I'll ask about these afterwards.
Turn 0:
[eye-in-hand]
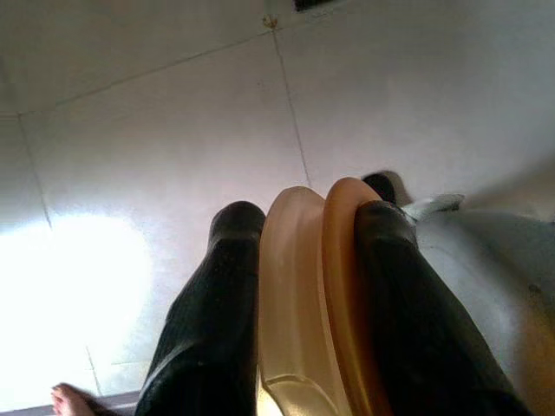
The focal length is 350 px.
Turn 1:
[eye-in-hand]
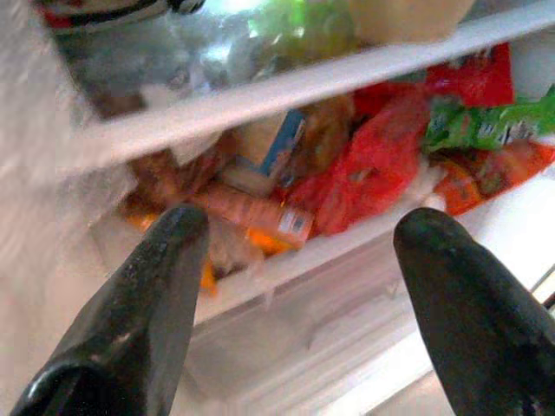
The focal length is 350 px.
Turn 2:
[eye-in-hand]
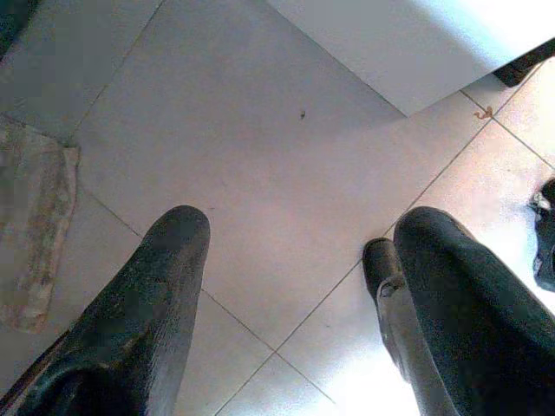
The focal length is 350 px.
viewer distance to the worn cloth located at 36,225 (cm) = 68.3
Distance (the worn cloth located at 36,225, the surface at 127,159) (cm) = 22.8
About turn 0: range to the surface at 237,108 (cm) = 65.5
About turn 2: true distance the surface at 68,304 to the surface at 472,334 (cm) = 81.3
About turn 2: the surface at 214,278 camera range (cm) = 65.5
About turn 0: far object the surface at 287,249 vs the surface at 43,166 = surface at 43,166
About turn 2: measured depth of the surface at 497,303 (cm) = 6.2
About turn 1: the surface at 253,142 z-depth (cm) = 36.3
